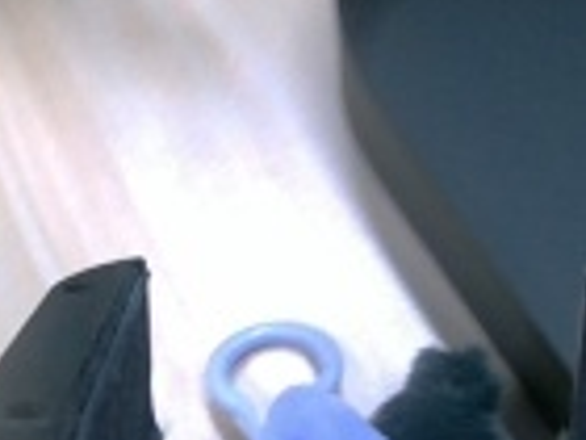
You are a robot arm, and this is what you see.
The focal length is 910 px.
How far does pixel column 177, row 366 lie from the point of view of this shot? 8 inches
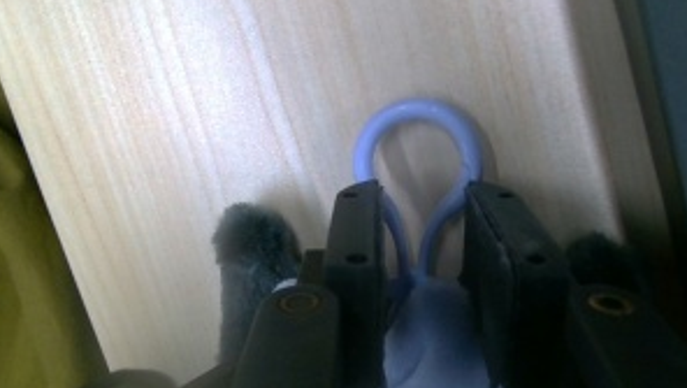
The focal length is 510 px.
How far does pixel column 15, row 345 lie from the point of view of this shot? 9 inches
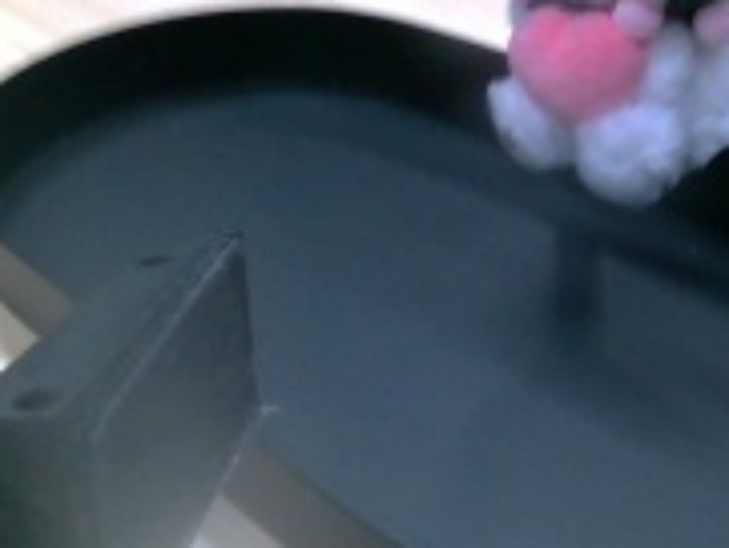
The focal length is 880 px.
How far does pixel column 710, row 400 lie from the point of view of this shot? 8 inches
